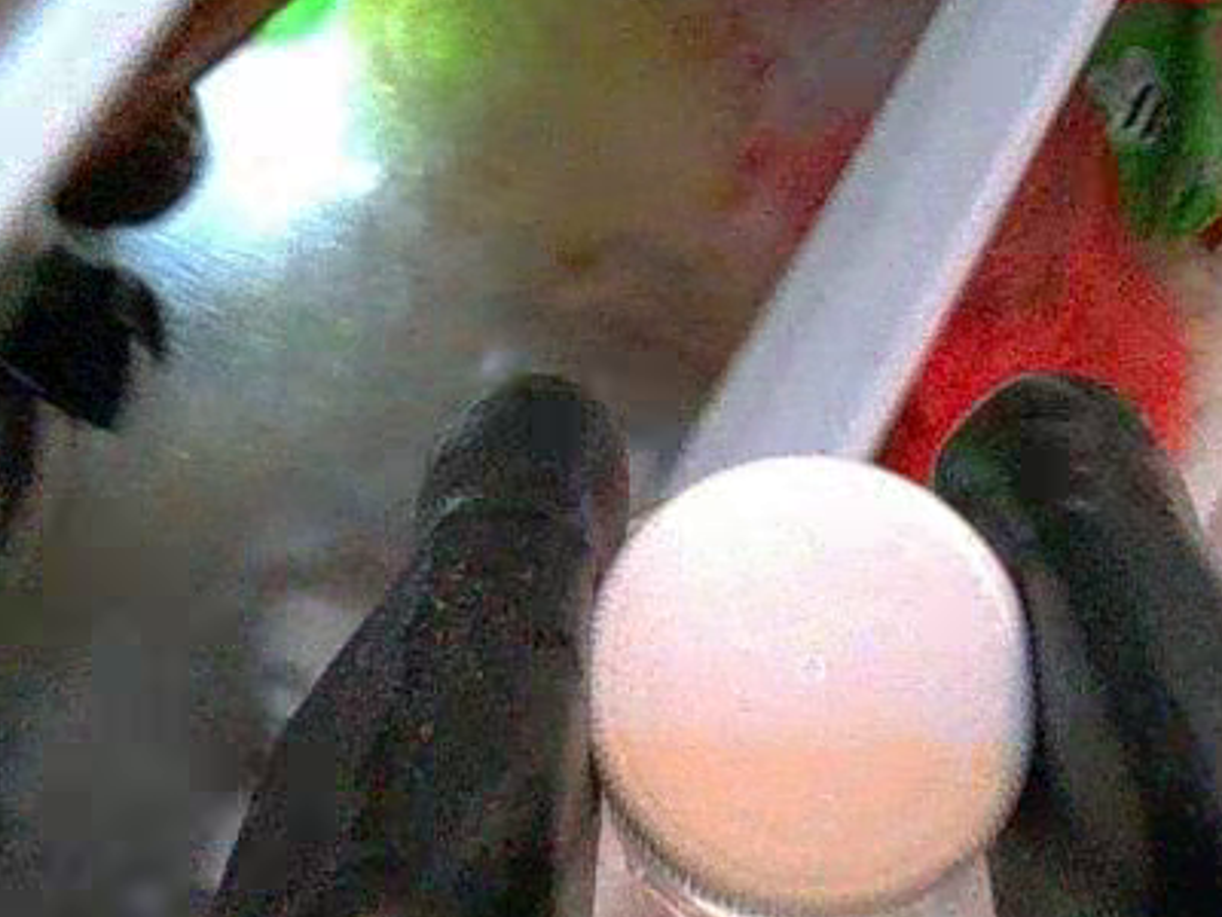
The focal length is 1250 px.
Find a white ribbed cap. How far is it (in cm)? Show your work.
Location: (811, 673)
Edge pixels: (594, 692), (1028, 692)
Apparent span = 1028 - 594 = 434 px
True span: about 2.6 cm
Distance = focal length * true span / apparent span = 1250 * 2.6 / 434 = 7.5 cm
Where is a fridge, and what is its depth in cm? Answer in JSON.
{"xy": [395, 249], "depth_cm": 37.8}
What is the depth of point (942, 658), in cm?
7.5
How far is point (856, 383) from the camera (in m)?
0.238
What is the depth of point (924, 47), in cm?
26.5
